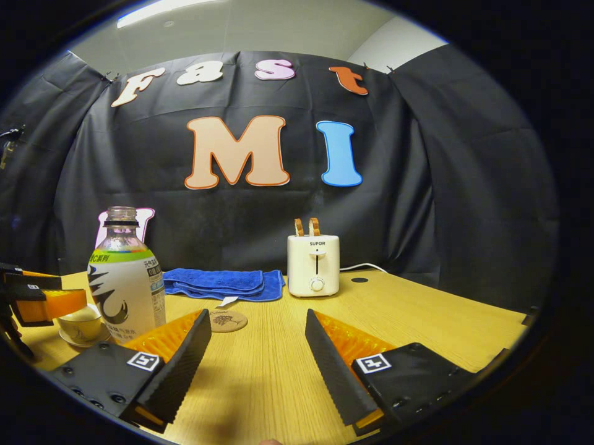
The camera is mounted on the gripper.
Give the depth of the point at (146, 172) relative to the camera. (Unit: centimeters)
59.3 cm from the camera.
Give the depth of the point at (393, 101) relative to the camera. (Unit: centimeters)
77.9 cm from the camera.
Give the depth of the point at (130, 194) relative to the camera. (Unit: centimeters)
58.5 cm from the camera.
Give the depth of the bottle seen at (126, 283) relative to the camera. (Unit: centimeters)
9.6 cm from the camera.
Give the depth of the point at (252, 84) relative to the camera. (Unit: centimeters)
67.3 cm from the camera.
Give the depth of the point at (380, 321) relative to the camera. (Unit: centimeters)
31.7 cm from the camera.
